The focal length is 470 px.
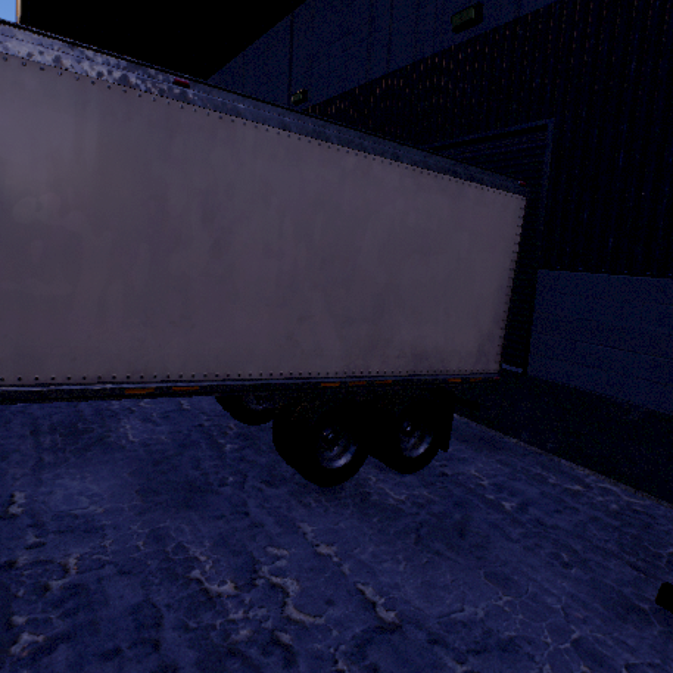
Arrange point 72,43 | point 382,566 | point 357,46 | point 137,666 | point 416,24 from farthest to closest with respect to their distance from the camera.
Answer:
point 357,46
point 416,24
point 382,566
point 72,43
point 137,666

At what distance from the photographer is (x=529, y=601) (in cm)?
431

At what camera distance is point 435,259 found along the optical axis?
596cm

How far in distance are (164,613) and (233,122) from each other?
4052 mm

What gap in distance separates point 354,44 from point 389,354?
7.33 metres

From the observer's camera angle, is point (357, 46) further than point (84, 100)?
Yes

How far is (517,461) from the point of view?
7.41m

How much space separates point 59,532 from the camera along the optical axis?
4129mm

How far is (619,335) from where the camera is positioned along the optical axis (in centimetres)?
613

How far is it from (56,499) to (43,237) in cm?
276

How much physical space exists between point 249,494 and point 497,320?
160 inches

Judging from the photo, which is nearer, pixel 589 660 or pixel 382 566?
pixel 589 660

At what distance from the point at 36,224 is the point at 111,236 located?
0.56m

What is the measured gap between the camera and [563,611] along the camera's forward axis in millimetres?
4252

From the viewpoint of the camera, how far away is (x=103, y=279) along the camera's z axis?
3746mm

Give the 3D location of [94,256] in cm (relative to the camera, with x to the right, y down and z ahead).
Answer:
(-201, -67, 367)

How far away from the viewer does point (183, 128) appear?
12.7 feet

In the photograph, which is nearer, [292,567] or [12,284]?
[12,284]

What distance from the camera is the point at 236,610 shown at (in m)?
3.62

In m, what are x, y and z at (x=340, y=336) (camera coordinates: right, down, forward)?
(0.02, -0.02, 5.33)

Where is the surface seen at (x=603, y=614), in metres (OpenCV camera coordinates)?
(2.14, 2.25, 4.30)

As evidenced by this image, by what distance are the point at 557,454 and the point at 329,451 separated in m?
3.26

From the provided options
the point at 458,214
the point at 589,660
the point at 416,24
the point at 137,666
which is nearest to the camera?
the point at 137,666
